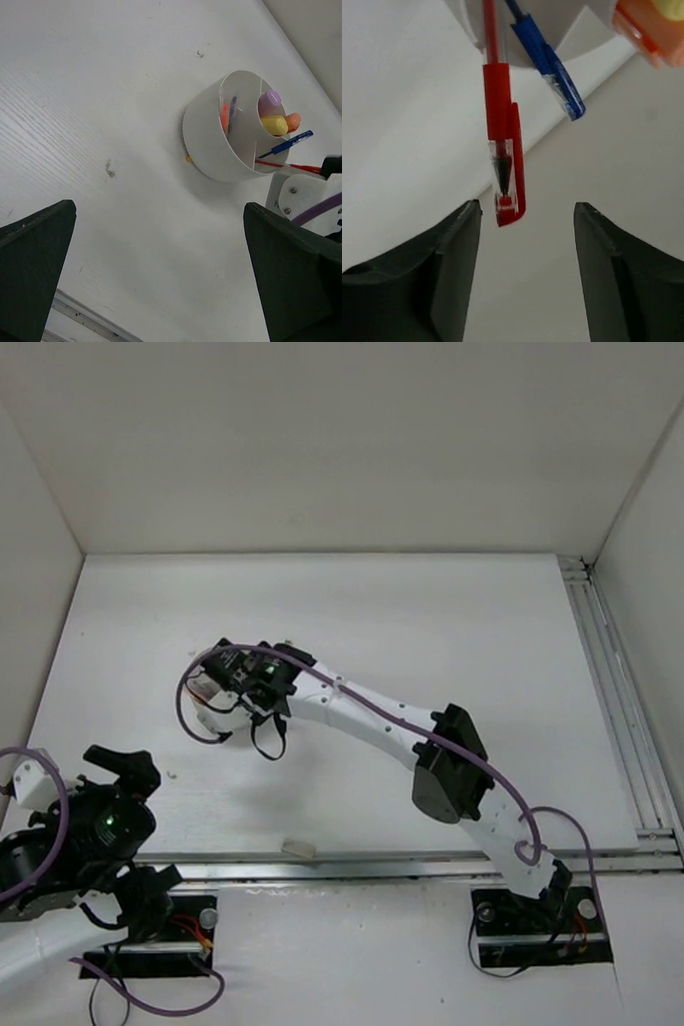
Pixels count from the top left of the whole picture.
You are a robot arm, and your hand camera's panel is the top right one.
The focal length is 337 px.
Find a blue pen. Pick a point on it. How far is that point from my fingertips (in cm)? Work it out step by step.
Where the fingertips would meet: at (525, 205), depth: about 14.9 cm
Blue pen: at (545, 66), depth: about 15.5 cm
Ahead = object depth - fingertip depth = 15.5 - 14.9 = 0.6 cm
Right of the fingertips: about 0.9 cm
Down from the fingertips: about -6.3 cm
Distance = sqrt(ahead^2 + right^2 + down^2) = sqrt(0.6^2 + 0.9^2 + (-6.3)^2) = 6.4 cm
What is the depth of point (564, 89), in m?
0.16
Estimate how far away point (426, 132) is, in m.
0.36
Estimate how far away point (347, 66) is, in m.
0.22
